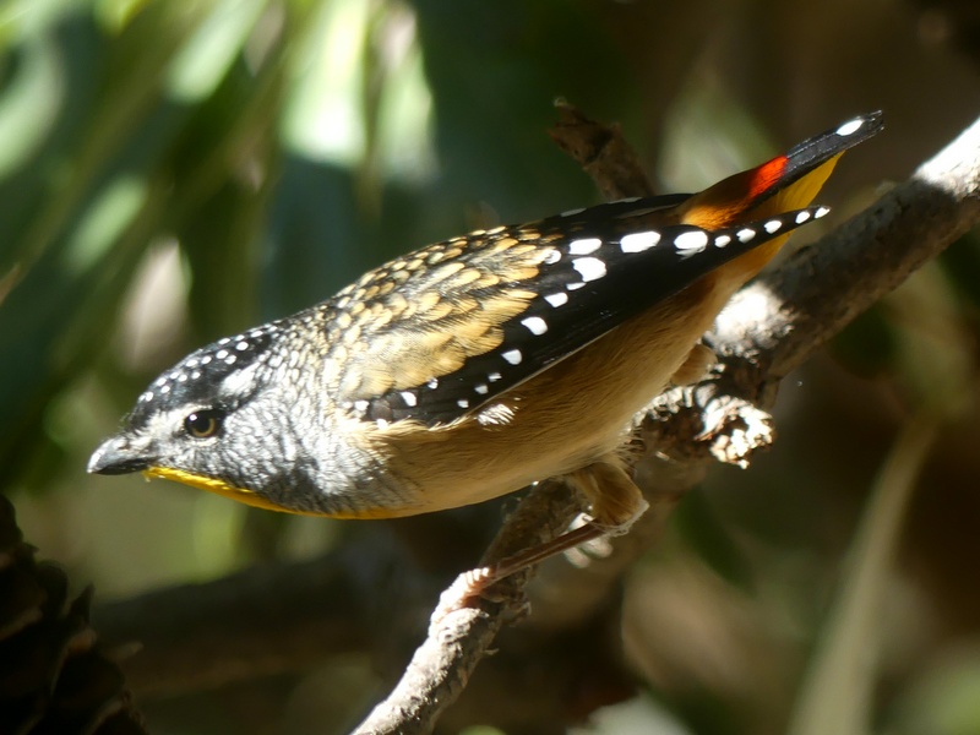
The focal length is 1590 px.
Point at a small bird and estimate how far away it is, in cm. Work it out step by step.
Pixel: (480, 358)
Edges: (88, 468), (878, 125)
Size in the image = √((878 - 88)² + (468 - 125)²) = 861 px
True size ≈ 9.0 cm
Depth = focal length · true size / size in the image = 1590 · 9.0 / 861 = 16.6 cm
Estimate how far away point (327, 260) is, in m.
0.195
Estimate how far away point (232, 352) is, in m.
0.180
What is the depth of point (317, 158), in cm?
19.5
